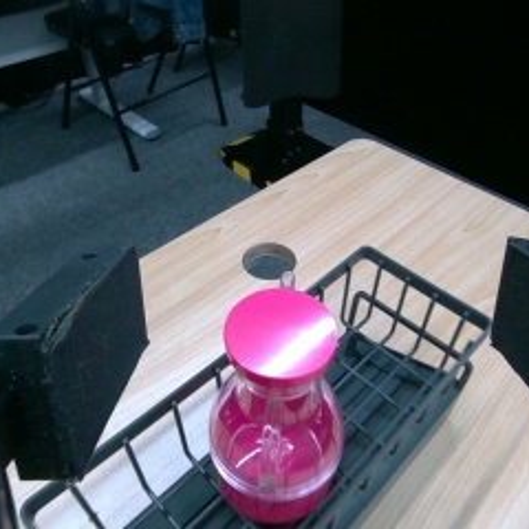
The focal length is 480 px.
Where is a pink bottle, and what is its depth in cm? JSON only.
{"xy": [276, 422], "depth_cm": 19.1}
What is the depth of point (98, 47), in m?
1.48
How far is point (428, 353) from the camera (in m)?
0.37
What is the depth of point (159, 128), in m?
1.87
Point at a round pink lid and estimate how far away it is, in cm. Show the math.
Location: (281, 327)
Edges: (225, 336), (336, 336)
Span in pixels = 336 − 225 = 111 px
Physical span ≈ 4.1 cm
Depth = focal length × physical span / span in pixels = 480 × 4.1 / 111 = 17.7 cm
